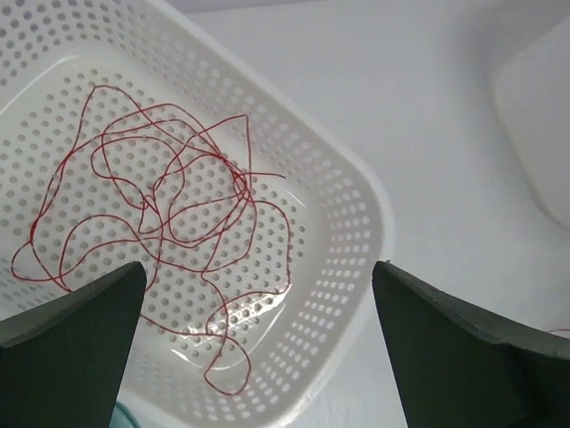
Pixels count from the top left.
**Question:** you're the gripper. is the white perforated basket at (28,46) less than 10 cm from your fingertips? (yes/no)
**Answer:** no

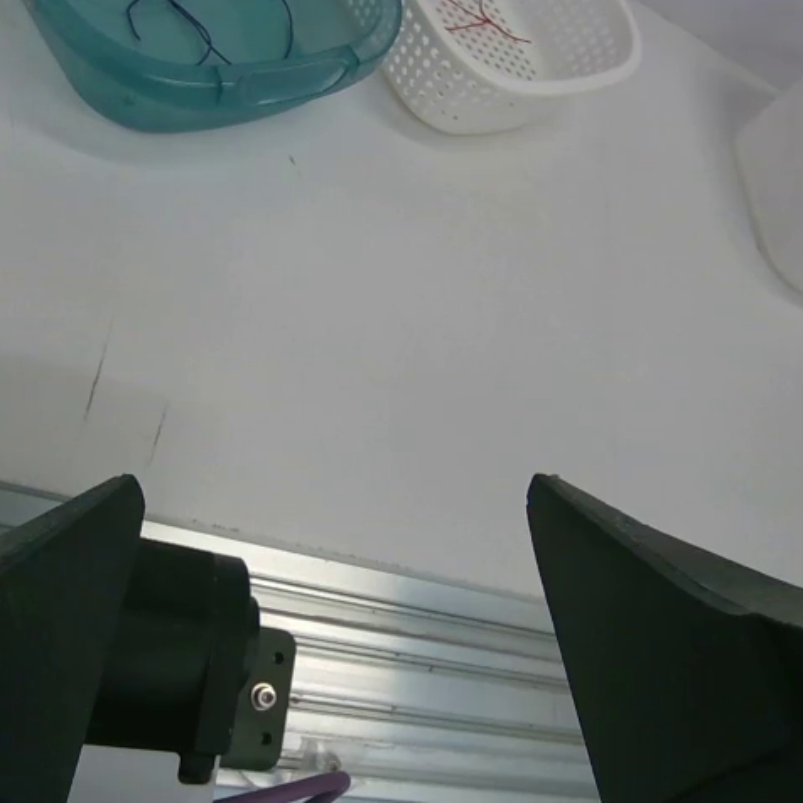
**Question:** you're the gripper. is the white perforated basket at (442,64) less than 100 cm from your fingertips? (yes/no)
**Answer:** yes

